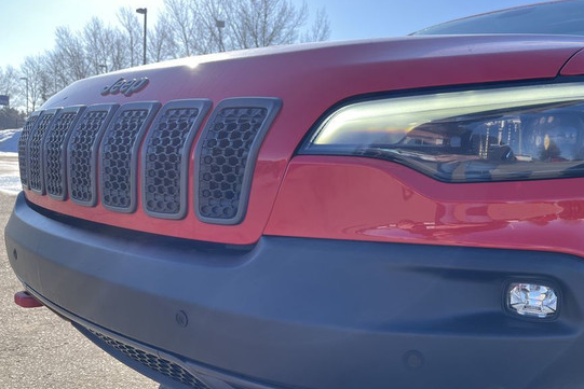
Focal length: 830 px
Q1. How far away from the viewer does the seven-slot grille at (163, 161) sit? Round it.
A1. 5 feet

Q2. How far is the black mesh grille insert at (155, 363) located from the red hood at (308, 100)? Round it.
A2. 2 feet

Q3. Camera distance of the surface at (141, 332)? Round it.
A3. 5 feet

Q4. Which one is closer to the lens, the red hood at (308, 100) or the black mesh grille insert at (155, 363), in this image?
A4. the red hood

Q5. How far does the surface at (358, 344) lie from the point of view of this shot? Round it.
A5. 4 feet

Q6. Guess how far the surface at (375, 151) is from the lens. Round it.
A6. 5 feet

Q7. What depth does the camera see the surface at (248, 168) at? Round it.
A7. 5 feet

